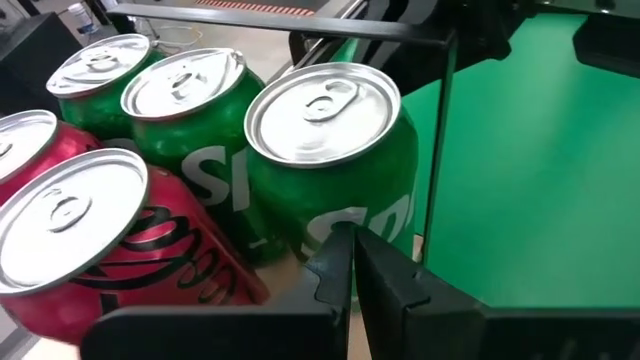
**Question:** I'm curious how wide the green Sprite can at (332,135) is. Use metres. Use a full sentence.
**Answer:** The green Sprite can at (332,135) is approximately 0.058 m in width.

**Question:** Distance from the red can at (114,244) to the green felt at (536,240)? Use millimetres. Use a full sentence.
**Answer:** The direct distance between the green felt at (536,240) and the red can at (114,244) works out to 263 mm.

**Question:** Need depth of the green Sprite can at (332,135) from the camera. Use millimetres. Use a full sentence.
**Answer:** The green Sprite can at (332,135) lies at roughly 101 mm from the camera.

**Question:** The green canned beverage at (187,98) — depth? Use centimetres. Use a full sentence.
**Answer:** From the viewpoint of this photo, the green canned beverage at (187,98) is 12.9 cm away.

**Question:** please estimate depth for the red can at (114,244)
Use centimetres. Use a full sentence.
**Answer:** The red can at (114,244) has a depth from the camera of 9.1 cm.

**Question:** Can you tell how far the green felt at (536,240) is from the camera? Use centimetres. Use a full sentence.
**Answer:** The estimated depth of the green felt at (536,240) from the camera is 23.7 cm.

